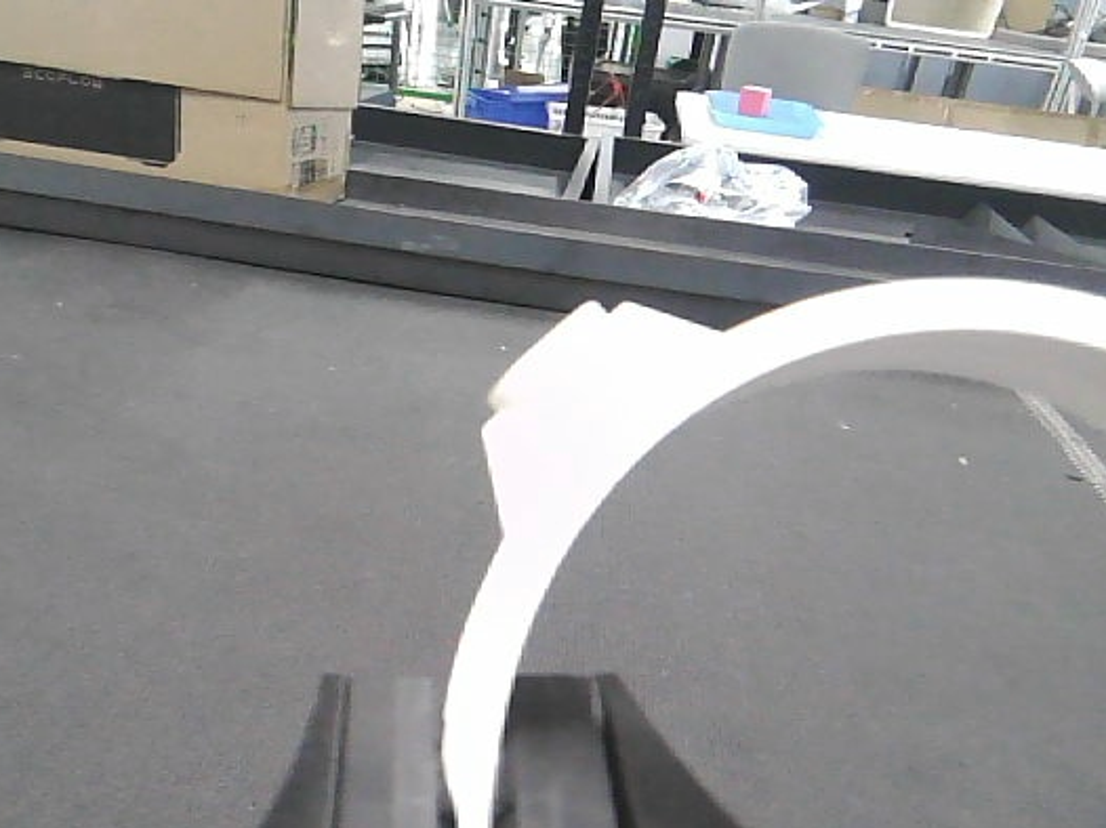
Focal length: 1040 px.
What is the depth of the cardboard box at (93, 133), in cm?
102.8
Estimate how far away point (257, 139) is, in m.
1.04
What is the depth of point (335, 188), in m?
1.18
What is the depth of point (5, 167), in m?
1.06
